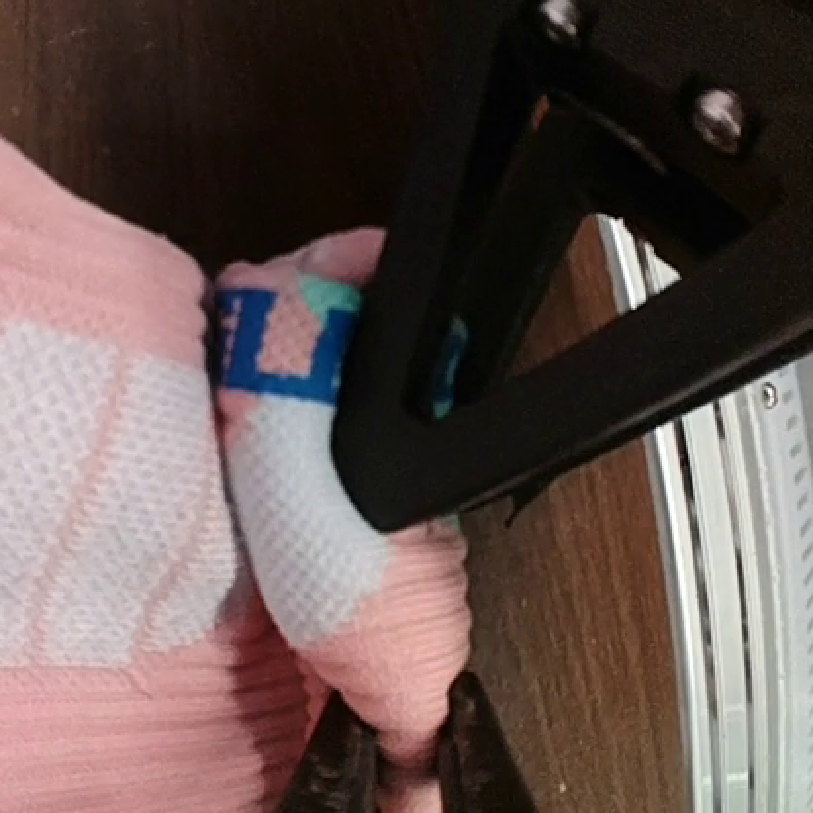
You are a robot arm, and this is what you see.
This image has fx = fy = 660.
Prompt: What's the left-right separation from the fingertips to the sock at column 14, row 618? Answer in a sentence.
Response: Laterally, the sock at column 14, row 618 lies away from the gripper tips by 0.044m left.

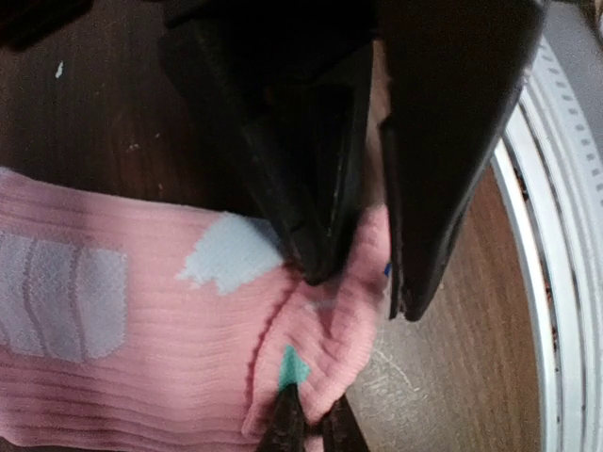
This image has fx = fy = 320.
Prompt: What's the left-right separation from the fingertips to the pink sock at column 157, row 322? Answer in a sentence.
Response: Laterally, the pink sock at column 157, row 322 lies away from the gripper tips by 0.049m left.

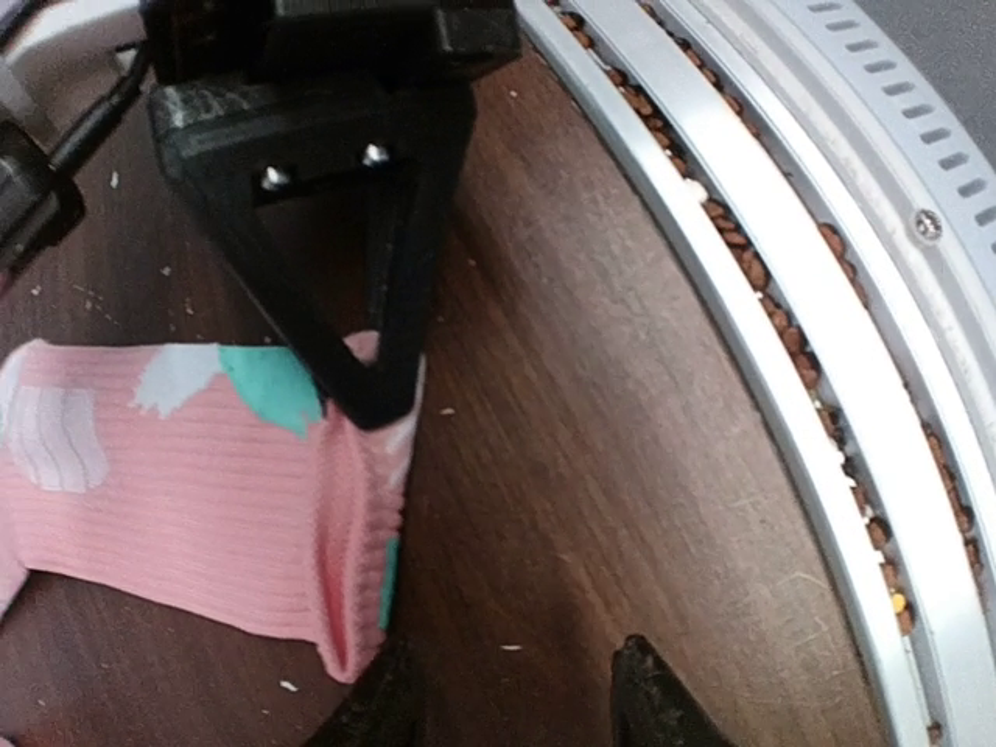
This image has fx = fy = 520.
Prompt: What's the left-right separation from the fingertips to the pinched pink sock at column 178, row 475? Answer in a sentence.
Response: Laterally, the pinched pink sock at column 178, row 475 lies away from the gripper tips by 0.108m left.

